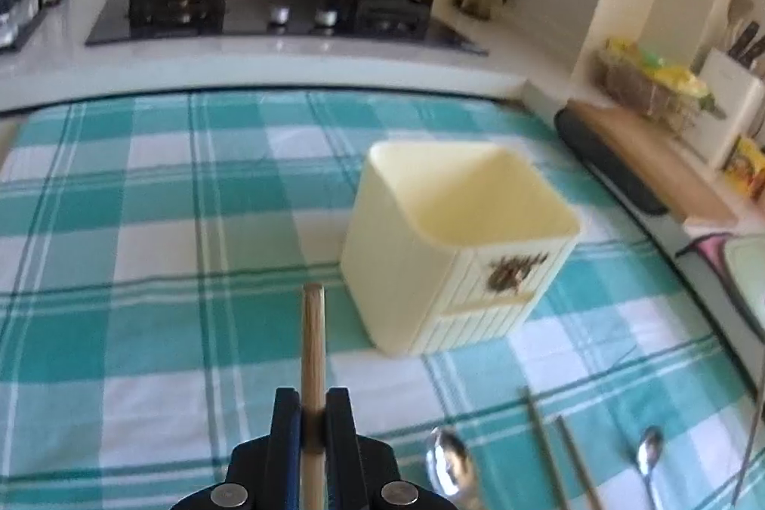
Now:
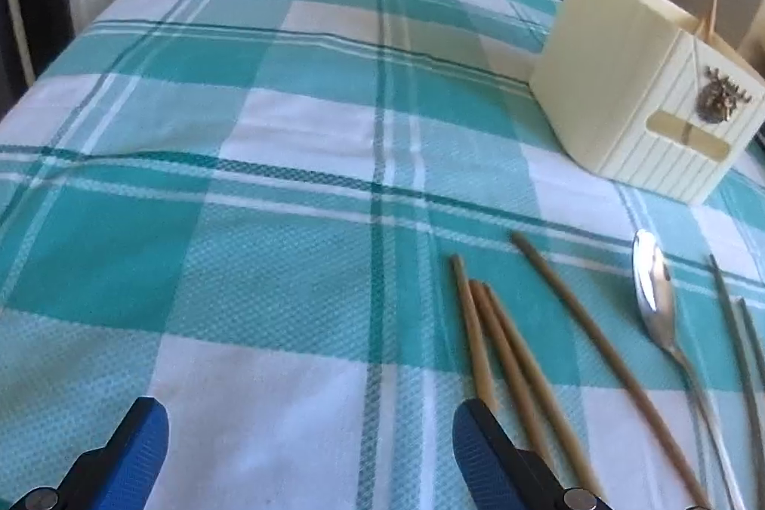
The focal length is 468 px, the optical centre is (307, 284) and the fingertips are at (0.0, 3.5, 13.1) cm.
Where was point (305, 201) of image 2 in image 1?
[169, 489]
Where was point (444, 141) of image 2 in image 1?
[264, 387]
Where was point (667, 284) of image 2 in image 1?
[462, 465]
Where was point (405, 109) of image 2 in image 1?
[229, 362]
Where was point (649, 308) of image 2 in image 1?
[446, 491]
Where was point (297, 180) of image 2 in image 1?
[159, 473]
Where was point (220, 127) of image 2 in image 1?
[92, 430]
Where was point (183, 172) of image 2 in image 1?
[80, 485]
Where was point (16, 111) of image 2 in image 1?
out of view
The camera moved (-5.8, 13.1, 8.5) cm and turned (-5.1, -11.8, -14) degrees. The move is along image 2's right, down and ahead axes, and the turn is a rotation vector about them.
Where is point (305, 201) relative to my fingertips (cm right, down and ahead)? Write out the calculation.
In image 1: (169, 489)
Lens distortion: too large to triangulate
Depth by eye ≈ 21.9 cm
Right of the camera = (x - centre x) * depth / focal length = (305 - 307) * 21.9 / 468 = -0.1 cm
Down from the camera = (y - centre y) * depth / focal length = (201 - 284) * 21.9 / 468 = -3.9 cm
Offset = (right, down, depth) - fingertips = (-0.1, -3.9, 21.9) - (0.0, 3.5, 13.1) = (-0.1, -7.4, 8.8) cm
Between the fingers? no
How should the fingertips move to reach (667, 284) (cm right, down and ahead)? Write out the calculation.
In image 1: (462, 465)
Lens distortion: too large to triangulate
Depth by eye ≈ 19.9 cm
Right of the camera ≈ 19.6 cm
Down from the camera ≈ 0.0 cm
Offset = (right, down, depth) - fingertips = (19.6, 0.0, 19.9) - (0.0, 3.5, 13.1) = (19.6, -3.5, 6.8) cm
Between the fingers? no
